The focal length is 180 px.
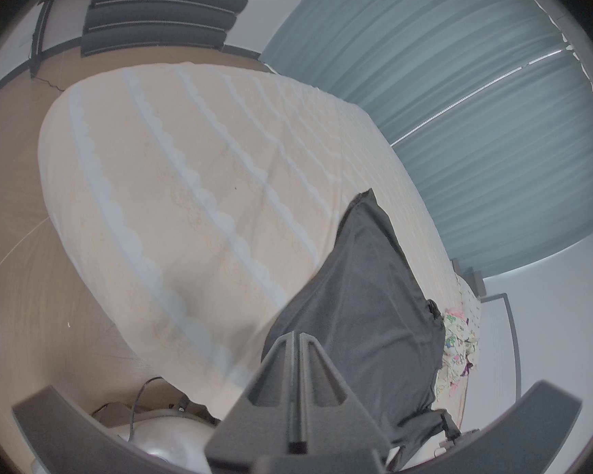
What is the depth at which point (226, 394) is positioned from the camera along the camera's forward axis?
0.367 ft

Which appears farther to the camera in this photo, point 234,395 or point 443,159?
point 443,159

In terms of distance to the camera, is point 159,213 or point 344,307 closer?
point 159,213

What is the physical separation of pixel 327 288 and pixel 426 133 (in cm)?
165.1

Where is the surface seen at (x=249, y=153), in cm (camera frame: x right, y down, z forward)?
(-6.0, -10.9, 21.7)

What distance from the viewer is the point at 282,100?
13.46 inches

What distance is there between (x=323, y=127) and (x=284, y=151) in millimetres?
227

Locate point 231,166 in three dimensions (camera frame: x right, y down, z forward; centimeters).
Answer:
(-7.4, -8.1, 19.1)

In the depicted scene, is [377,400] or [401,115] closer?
[377,400]

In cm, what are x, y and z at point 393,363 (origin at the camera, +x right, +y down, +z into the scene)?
(17.0, 21.7, 24.2)

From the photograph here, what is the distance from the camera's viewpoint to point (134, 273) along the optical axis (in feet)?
0.332

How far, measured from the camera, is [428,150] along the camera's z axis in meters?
1.187

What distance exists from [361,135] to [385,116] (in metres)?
0.999

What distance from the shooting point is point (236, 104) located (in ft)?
0.783

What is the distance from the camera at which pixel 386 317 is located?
272 mm

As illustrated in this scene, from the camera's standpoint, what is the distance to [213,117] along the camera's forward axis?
7.85 inches

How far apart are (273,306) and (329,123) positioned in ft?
1.649

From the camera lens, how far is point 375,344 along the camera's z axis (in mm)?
225

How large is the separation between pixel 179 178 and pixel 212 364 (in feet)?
0.546

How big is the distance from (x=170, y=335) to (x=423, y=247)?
82.8 centimetres

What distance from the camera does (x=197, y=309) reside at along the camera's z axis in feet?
0.396

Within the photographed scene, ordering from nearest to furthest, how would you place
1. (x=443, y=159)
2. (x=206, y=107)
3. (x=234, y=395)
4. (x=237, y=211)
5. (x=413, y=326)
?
(x=234, y=395) < (x=237, y=211) < (x=206, y=107) < (x=413, y=326) < (x=443, y=159)

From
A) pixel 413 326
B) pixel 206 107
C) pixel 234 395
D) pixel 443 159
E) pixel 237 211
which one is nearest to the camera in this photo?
pixel 234 395
